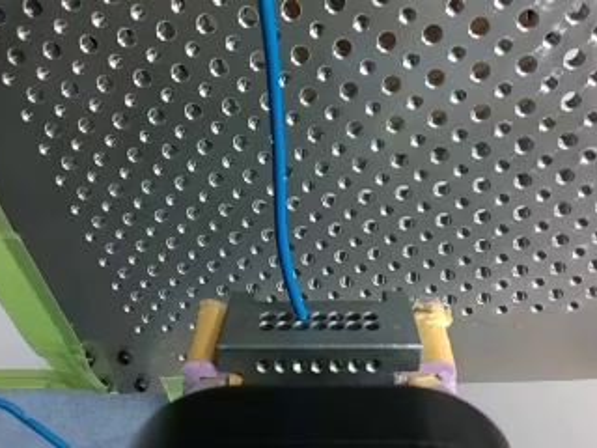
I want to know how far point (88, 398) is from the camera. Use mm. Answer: 430
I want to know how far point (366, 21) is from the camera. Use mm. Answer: 252
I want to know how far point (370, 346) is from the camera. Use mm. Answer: 102
